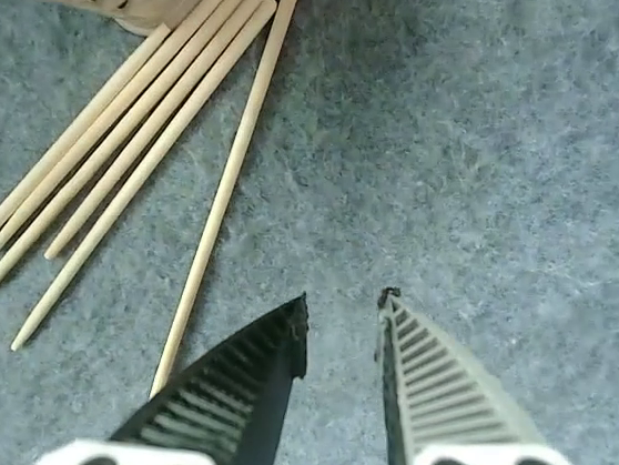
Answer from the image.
**Question:** If I'm looking through this camera, how far away is point (575,36)? Answer in mm. Roughly is fine.
**Answer:** approx. 167 mm

**Question:** Depth reading at point (230,179)? Answer in mm. Roughly is fine.
**Answer:** approx. 197 mm

**Question:** hey which is further back, point (160,362) or point (444,108)
**Answer:** point (160,362)

**Question:** What's the camera's distance to point (442,226)? Answer in mm. Roughly is fine.
**Answer:** approx. 190 mm

**Question:** I need to know if point (338,111) is closer than 140 mm to the camera. Yes or no?
**Answer:** no

**Question:** What depth would a depth sensor at the camera report for point (549,143)? Answer in mm. Roughly is fine.
**Answer:** approx. 176 mm

